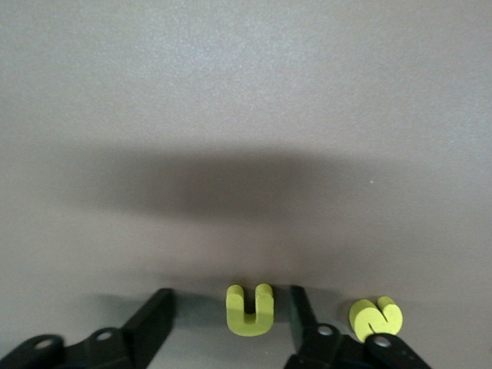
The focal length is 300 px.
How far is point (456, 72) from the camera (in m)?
0.129
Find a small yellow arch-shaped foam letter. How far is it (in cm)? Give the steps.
Location: (370, 319)
Endpoints: (350, 323), (400, 311)
Size in pixels = √((400 − 350)² + (323 − 311)²) = 51 px
Real size ≈ 2.5 cm
Depth = focal length × real size ÷ size in pixels = 300 × 2.5 ÷ 51 = 14.7 cm
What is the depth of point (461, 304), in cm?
15.5
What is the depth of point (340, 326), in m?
0.154
